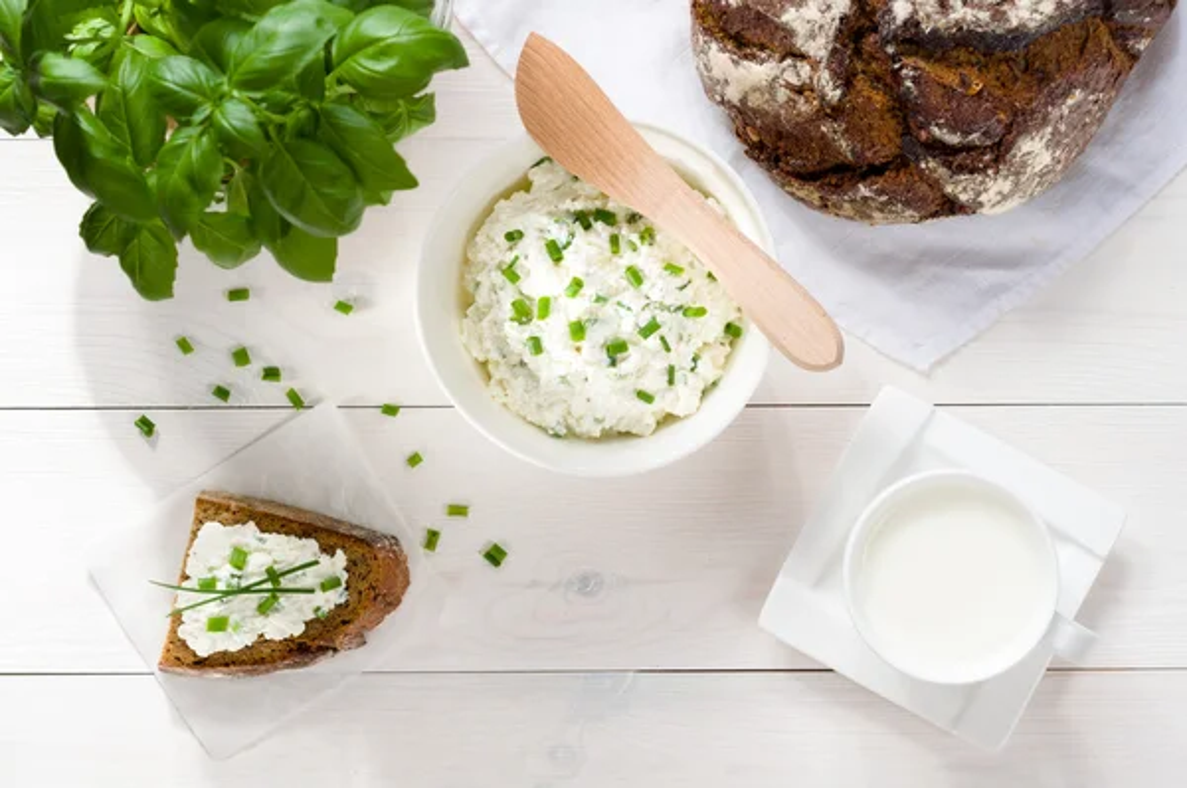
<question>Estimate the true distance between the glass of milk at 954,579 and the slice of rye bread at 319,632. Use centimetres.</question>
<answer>around 25.7 centimetres</answer>
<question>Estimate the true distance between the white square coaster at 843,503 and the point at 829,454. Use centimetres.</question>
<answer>around 2.9 centimetres</answer>
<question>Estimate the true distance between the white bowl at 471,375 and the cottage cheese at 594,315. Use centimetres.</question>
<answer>around 5.7 centimetres</answer>
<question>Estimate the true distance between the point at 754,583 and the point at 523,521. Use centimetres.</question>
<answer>around 10.0 centimetres</answer>
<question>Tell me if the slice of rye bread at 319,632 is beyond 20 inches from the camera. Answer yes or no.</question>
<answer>yes</answer>
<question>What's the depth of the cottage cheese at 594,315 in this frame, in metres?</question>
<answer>around 0.770 metres</answer>
